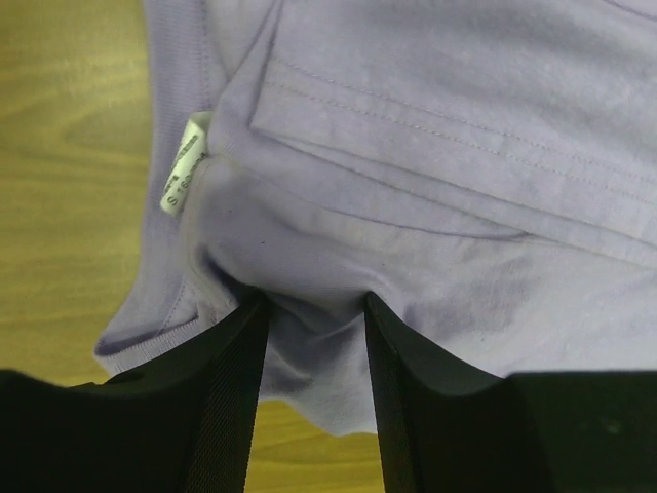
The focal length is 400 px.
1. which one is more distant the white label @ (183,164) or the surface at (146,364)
I'd go with the white label @ (183,164).
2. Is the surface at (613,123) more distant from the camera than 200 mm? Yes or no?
no
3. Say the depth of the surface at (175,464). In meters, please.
Around 0.063 m.
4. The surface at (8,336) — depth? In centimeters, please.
Roughly 14.8 cm.
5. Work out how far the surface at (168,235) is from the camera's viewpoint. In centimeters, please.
Depth: 13.8 cm.
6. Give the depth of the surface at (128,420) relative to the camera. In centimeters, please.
Looks like 4.8 cm.
